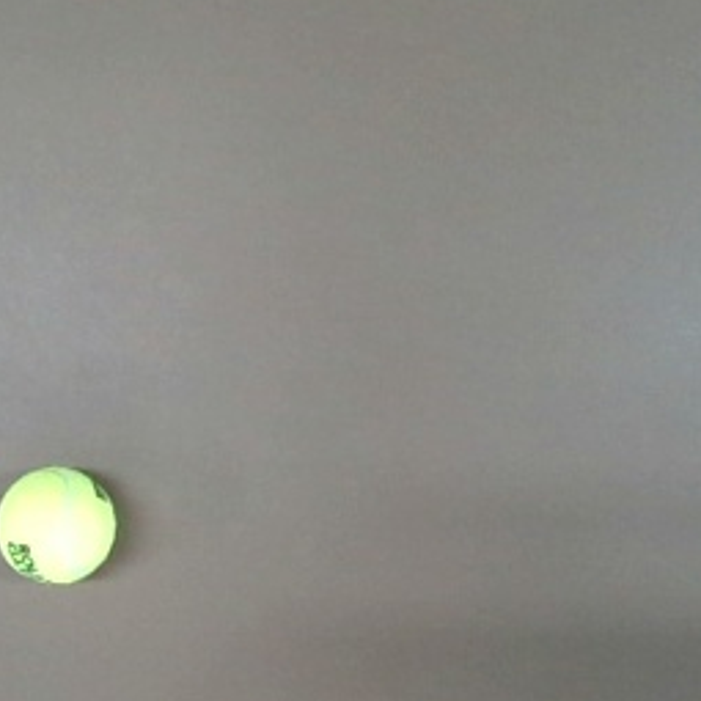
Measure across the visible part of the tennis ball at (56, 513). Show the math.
Real size ≈ 6.3 cm
Endpoints: (56, 468), (56, 581)
Size in the image = 581 - 468 = 113 px
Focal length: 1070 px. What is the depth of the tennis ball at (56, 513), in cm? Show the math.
Distance = focal length · real size / size in the image = 1070 · 6.3 / 113 = 59.7 cm
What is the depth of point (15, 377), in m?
0.65
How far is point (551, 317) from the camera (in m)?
0.64
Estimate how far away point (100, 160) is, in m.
0.64
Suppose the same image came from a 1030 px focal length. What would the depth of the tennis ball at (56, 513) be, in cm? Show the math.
Distance = focal length · real size / size in the image = 1030 · 6.3 / 113 = 57.4 cm
